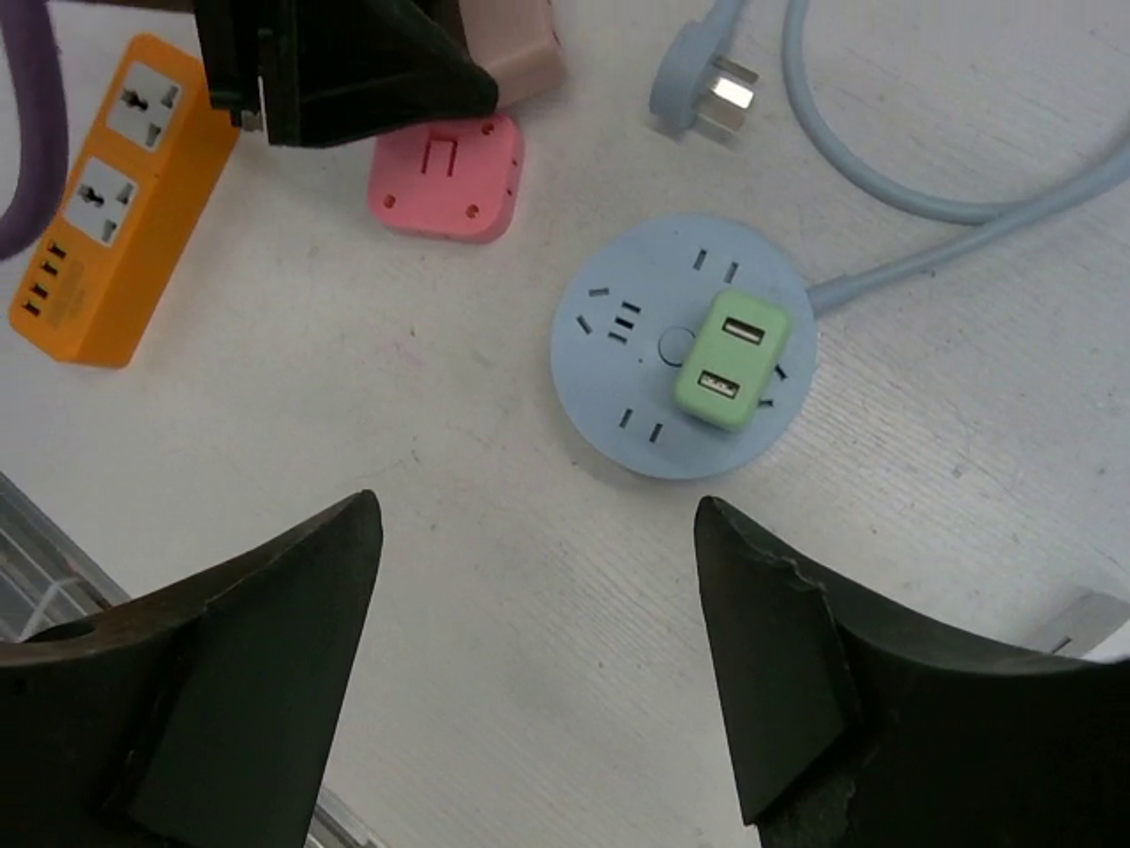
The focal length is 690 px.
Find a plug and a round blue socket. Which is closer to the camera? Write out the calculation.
Plug: pixel (738, 345), depth ≈ 21.3 cm
Round blue socket: pixel (632, 310), depth ≈ 26.6 cm
Depths: 21.3 < 26.6
Closer: plug
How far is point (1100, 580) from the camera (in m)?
0.25
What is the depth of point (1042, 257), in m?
0.26
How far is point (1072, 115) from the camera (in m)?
0.26
